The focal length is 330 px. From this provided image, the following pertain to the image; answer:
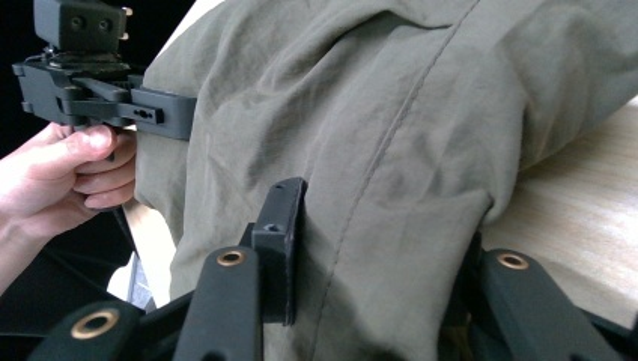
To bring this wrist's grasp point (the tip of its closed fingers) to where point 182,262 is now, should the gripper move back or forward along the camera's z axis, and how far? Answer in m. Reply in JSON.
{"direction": "forward", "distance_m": 0.052}

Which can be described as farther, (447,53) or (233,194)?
(233,194)

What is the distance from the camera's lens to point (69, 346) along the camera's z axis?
0.160 feet

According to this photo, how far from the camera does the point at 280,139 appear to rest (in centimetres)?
12.2

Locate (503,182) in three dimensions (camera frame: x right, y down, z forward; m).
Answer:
(0.040, 0.001, 0.070)

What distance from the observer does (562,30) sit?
74 mm

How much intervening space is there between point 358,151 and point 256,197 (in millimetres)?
61

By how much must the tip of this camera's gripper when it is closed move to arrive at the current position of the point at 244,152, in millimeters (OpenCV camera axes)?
(-38, -17, 17)

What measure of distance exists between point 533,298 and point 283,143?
0.089 m

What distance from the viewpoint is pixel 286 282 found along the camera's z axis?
0.074 m

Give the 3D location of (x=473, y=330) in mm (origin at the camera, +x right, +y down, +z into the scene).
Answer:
(33, 32, 70)

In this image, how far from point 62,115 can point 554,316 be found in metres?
0.235

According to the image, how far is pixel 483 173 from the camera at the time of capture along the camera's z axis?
0.071 meters

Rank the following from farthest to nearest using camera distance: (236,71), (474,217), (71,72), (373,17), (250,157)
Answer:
1. (71,72)
2. (236,71)
3. (250,157)
4. (373,17)
5. (474,217)

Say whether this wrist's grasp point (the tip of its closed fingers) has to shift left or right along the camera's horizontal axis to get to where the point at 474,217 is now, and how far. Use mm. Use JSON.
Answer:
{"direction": "right", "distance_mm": 24}

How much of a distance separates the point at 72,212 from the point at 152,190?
0.100m

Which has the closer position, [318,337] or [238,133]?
[318,337]

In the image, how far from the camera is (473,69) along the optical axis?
73 mm

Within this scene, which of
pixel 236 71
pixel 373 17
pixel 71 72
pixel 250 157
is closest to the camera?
pixel 373 17

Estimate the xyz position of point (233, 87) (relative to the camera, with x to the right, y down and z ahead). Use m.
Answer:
(-0.043, -0.047, 0.166)

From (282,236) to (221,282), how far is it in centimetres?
1.6

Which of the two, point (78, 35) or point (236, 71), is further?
point (78, 35)

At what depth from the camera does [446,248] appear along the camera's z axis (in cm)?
6.8

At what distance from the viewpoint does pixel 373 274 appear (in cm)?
7.1

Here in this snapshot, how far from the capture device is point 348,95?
3.55 inches

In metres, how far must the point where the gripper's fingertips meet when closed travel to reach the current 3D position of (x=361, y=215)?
0.037

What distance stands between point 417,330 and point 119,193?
0.863 ft
